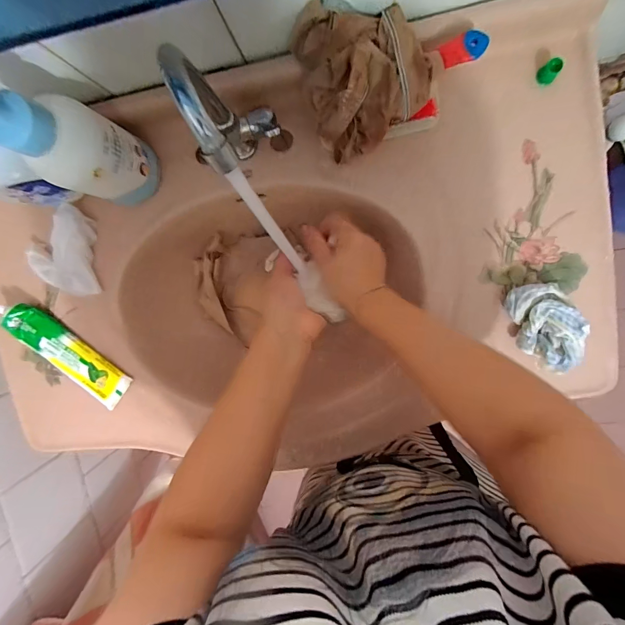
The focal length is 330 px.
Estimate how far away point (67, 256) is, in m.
0.413
